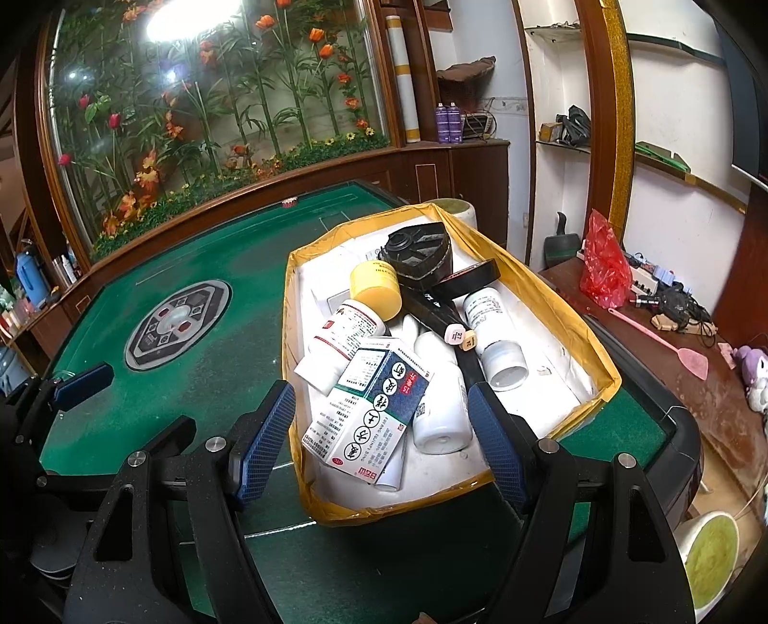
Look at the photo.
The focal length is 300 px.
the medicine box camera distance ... 14.4 cm
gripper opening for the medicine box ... 4.5 cm
